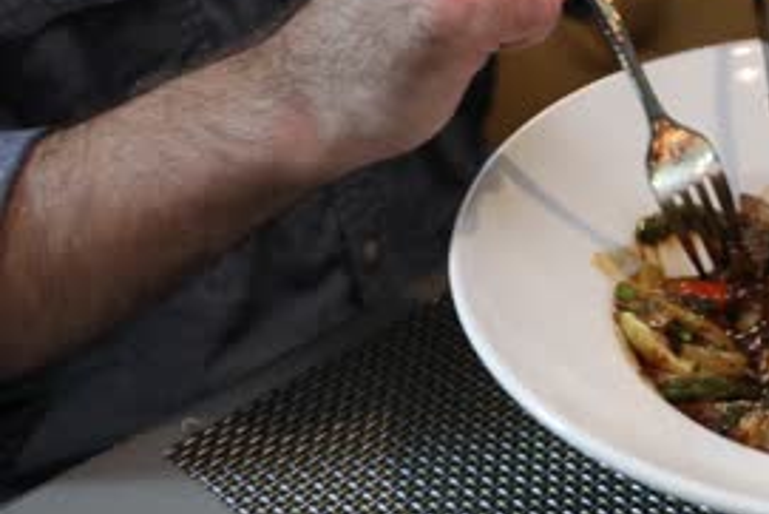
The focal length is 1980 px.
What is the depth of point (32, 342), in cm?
72.4
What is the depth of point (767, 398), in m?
0.66
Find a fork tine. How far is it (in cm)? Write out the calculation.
Location: (727, 217)
Endpoints: (719, 171), (736, 259)
Size in pixels = √((736 − 719)² + (259 − 171)²) = 90 px
Actual size ≈ 3.2 cm
Distance = focal length × actual size / size in pixels = 1980 × 3.2 / 90 = 70.4 cm
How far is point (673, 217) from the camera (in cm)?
70.7
